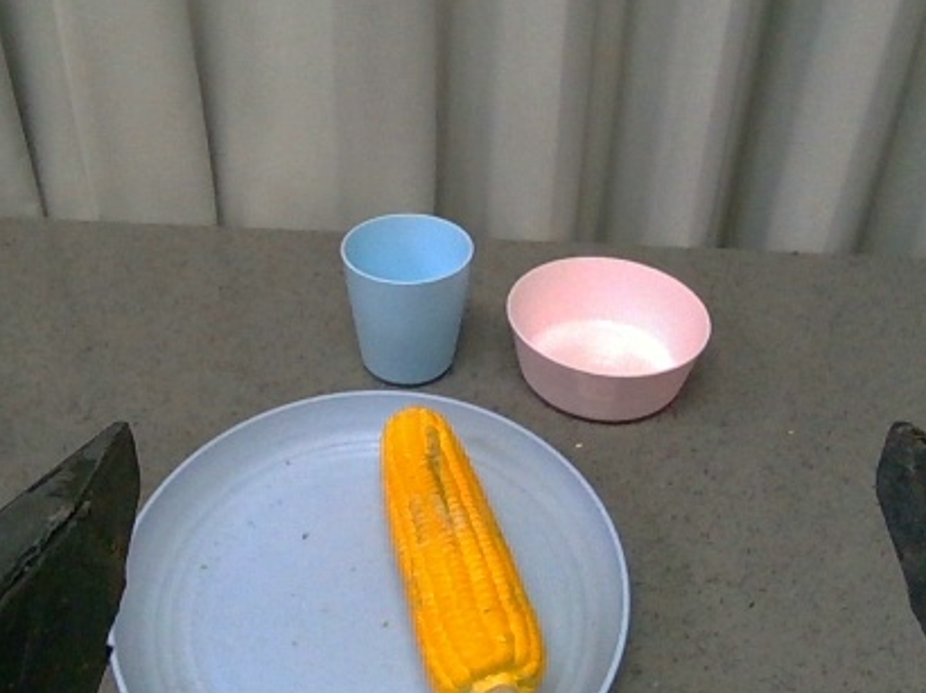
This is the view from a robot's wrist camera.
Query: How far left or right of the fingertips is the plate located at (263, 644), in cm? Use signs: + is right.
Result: -7.6
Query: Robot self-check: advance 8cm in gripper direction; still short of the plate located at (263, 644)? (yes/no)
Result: yes
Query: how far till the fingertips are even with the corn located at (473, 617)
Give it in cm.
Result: 15.4
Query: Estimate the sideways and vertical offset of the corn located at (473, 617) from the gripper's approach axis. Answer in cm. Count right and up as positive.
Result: (1.4, -23.2)
